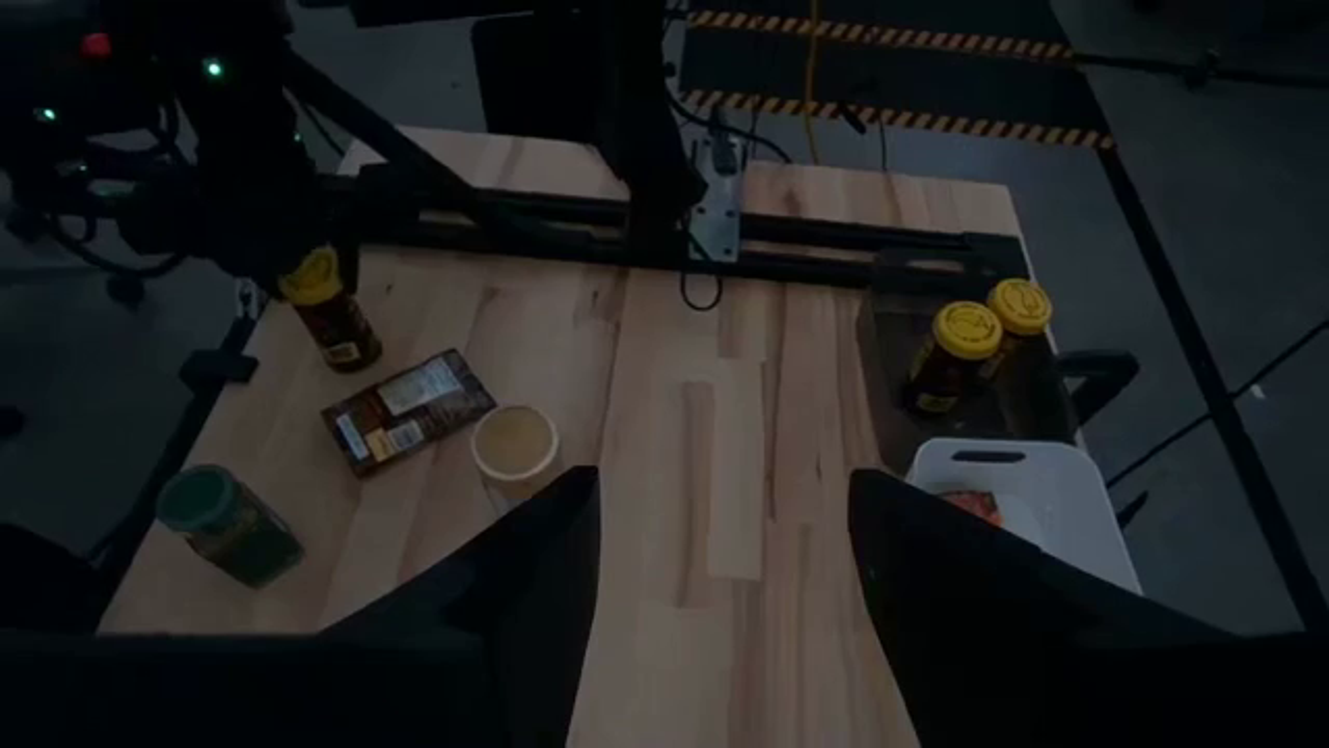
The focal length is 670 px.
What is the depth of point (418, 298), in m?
0.652
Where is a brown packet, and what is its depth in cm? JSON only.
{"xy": [422, 404], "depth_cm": 57.4}
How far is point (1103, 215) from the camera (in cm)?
217.5
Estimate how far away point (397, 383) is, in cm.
58.2
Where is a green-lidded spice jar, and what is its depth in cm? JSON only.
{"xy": [210, 508], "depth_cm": 41.8}
